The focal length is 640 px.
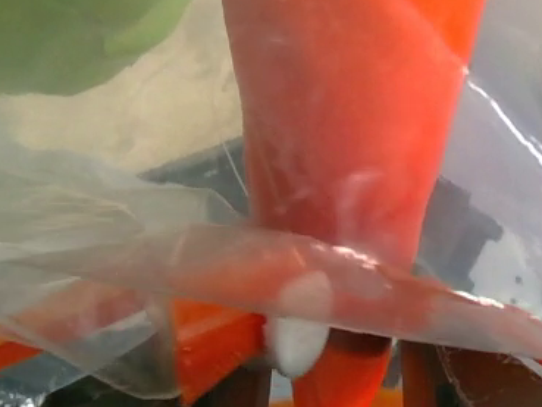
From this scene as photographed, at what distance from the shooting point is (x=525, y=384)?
0.075 meters

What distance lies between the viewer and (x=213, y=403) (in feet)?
0.277

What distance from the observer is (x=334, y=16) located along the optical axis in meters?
0.089

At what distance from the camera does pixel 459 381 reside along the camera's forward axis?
0.079 m

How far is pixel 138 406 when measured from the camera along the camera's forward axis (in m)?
0.073

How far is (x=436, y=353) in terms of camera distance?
0.294ft
